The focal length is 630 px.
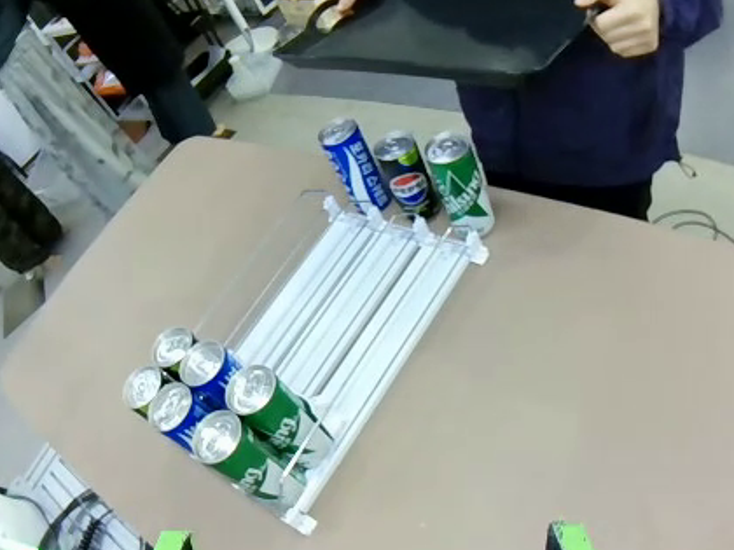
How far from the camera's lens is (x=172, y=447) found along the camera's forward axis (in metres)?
0.738

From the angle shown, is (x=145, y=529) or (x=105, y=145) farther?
(x=105, y=145)

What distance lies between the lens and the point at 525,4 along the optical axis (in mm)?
709

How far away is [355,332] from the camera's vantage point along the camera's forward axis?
733mm

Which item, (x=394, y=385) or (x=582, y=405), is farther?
(x=394, y=385)

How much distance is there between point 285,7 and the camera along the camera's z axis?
329.8cm

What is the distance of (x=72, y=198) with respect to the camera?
3.295 m

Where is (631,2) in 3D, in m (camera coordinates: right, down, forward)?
(0.268, -0.288, 0.578)

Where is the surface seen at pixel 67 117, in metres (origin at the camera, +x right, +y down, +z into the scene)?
(-1.160, -0.632, 2.243)

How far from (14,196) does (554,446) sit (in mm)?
2787

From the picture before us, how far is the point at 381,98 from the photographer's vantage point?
265.0 cm

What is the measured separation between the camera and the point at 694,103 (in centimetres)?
200.1

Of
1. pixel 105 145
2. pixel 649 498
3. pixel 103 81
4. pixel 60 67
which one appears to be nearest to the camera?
pixel 649 498

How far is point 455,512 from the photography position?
56.2cm

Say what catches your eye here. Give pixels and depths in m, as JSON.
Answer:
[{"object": "rack", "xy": [348, 299], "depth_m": 0.767}]

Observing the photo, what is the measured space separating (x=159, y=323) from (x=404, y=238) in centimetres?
37.6

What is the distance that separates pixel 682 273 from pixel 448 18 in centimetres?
41.4

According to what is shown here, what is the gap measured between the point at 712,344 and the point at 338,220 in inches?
19.79
